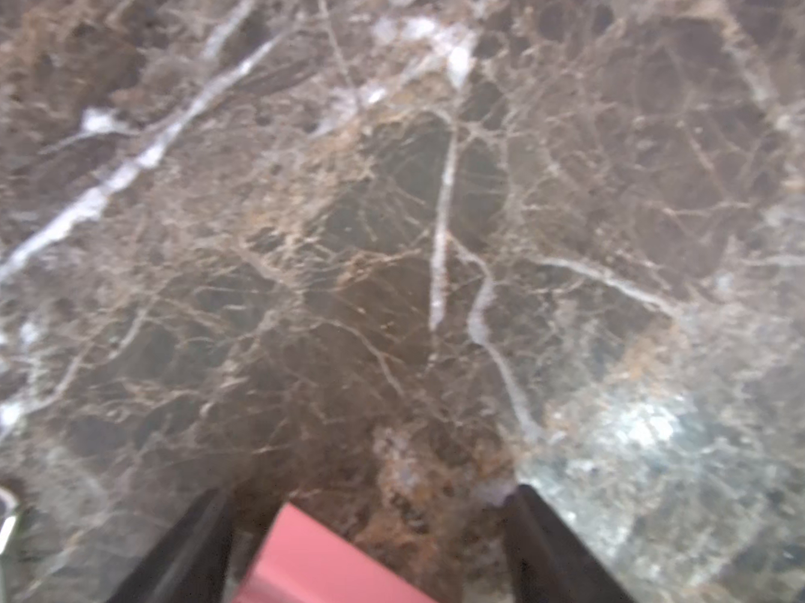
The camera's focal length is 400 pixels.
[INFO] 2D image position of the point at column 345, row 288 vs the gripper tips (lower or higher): Higher.
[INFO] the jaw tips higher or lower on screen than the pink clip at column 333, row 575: Higher.
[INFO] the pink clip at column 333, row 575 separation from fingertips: 1.3 cm.
